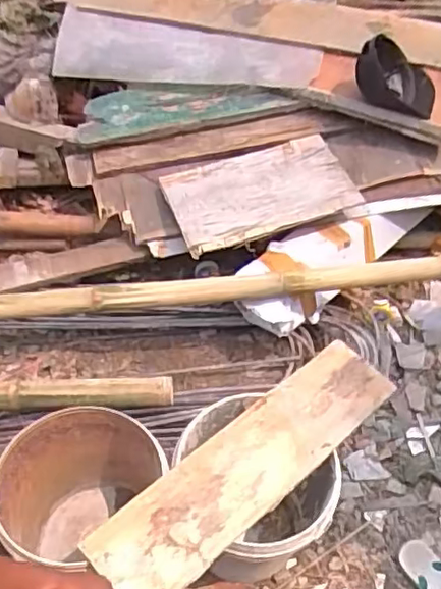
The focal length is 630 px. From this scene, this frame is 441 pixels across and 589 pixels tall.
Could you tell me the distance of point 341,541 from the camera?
1.377m

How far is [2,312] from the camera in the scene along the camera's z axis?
156.6 cm

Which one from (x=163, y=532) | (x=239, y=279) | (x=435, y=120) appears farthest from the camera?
(x=435, y=120)

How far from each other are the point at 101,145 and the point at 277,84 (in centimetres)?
52.8

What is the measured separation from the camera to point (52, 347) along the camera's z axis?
1.732 meters

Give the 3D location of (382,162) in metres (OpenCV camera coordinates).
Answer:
(0.456, -0.363, 1.765)

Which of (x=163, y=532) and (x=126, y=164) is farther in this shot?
(x=126, y=164)

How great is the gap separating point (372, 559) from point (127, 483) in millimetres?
578

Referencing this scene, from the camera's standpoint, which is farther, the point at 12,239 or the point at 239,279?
the point at 12,239

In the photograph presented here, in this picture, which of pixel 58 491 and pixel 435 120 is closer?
pixel 58 491

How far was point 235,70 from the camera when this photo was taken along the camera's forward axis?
74.56 inches

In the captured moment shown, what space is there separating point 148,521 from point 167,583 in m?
0.108

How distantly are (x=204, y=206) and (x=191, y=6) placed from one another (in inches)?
28.91

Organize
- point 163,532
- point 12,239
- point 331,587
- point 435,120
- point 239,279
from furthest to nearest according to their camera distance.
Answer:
point 12,239, point 435,120, point 239,279, point 331,587, point 163,532

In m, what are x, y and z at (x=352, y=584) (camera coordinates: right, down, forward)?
(0.293, 0.642, 1.320)

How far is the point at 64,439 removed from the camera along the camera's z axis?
1236mm

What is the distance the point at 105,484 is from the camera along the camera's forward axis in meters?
1.437

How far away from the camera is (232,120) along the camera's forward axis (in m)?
1.868

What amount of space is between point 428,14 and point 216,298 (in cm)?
107.6

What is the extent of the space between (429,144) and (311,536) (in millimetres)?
1144

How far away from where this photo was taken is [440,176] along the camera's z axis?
1.726 metres

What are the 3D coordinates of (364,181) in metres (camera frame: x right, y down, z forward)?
(0.398, -0.304, 1.733)

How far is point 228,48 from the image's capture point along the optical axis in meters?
1.932
